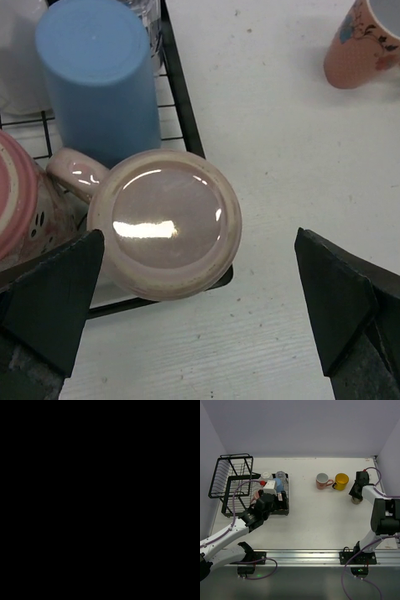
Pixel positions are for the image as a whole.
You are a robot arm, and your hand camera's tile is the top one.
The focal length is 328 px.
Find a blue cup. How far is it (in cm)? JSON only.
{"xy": [97, 73], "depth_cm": 17.0}
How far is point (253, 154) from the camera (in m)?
0.352
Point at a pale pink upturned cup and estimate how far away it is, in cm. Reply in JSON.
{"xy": [166, 222], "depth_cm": 16.9}
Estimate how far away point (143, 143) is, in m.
0.250
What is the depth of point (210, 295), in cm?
30.6
